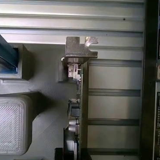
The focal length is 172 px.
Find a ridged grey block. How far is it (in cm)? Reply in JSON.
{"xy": [0, 123], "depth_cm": 7.8}
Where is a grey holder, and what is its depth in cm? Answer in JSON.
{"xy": [45, 81], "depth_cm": 22.1}
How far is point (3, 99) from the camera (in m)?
0.08
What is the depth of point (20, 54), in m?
0.18
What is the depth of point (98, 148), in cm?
22.6
